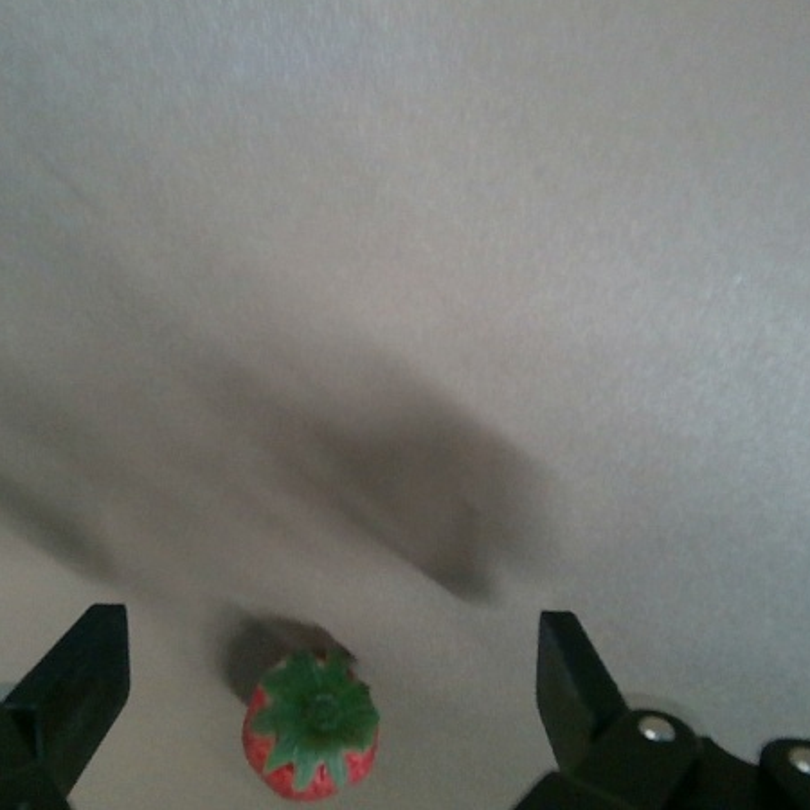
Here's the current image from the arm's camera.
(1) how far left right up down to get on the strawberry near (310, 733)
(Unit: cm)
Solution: 0.5 cm to the left, 1.8 cm down
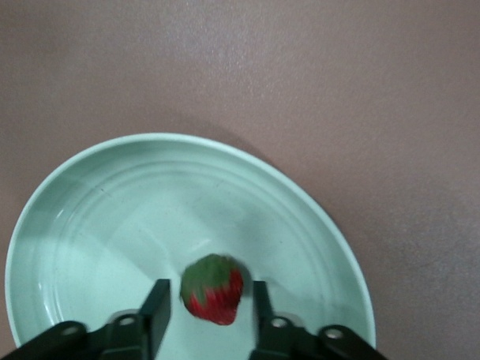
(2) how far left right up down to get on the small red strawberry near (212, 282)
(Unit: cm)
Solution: 0.2 cm to the right, 2.0 cm up
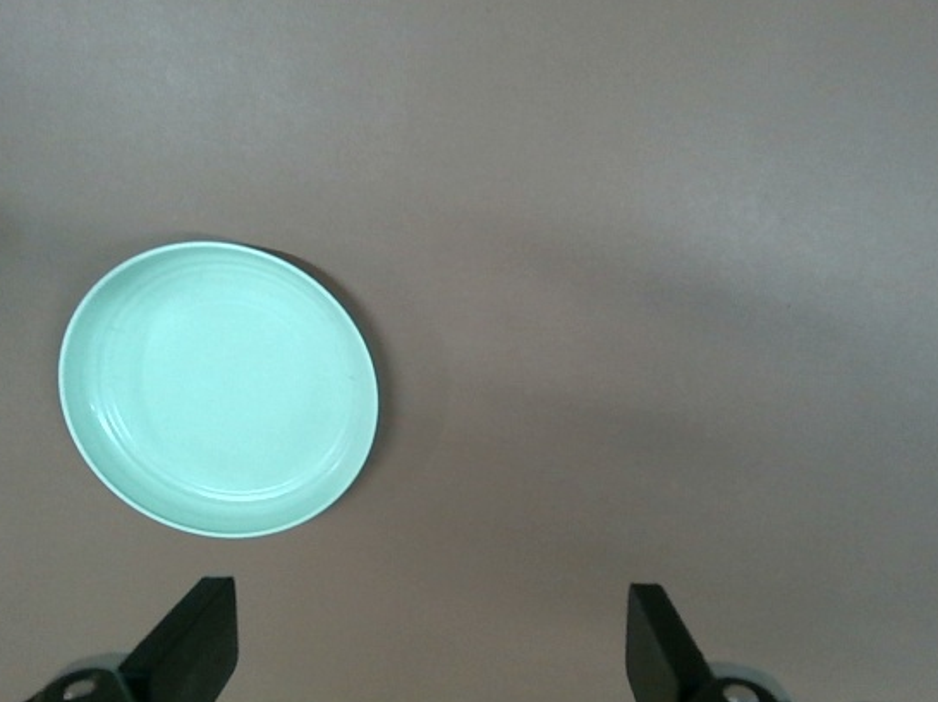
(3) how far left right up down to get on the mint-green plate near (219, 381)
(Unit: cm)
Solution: 16.0 cm to the left, 2.8 cm up
